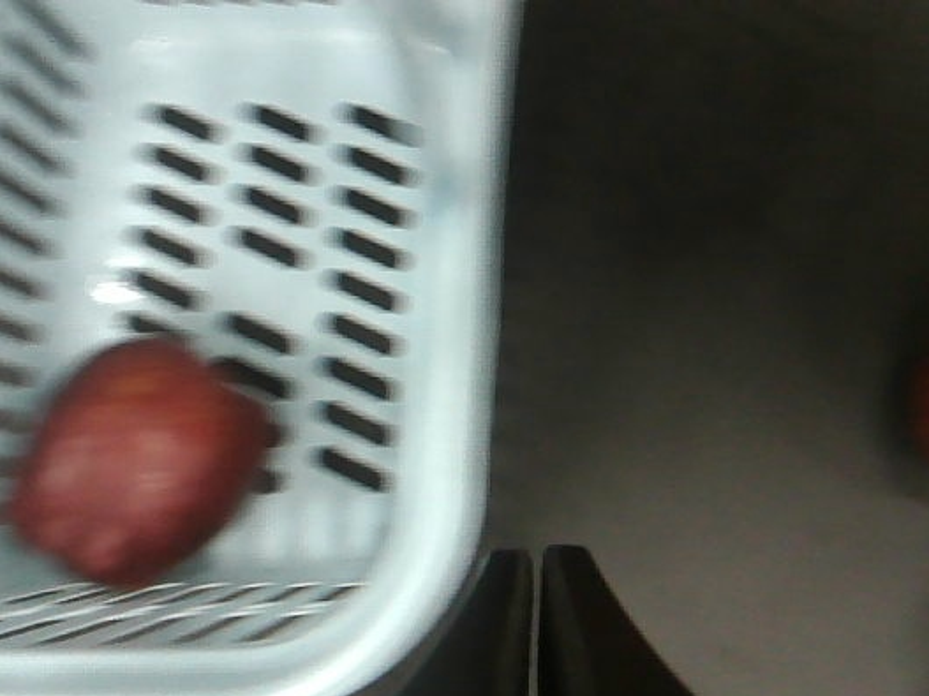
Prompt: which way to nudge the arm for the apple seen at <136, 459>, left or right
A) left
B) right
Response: A)

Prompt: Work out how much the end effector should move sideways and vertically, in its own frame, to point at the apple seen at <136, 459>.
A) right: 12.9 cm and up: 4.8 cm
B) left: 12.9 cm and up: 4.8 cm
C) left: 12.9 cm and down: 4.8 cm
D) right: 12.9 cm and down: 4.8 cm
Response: C)

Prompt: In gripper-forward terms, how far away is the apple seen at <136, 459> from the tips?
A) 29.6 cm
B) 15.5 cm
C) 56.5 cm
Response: B)

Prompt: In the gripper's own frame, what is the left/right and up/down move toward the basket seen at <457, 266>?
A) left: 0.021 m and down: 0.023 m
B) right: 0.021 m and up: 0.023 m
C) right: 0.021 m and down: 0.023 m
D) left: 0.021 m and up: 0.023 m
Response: D)

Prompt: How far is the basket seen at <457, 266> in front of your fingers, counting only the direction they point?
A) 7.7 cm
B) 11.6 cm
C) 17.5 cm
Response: B)

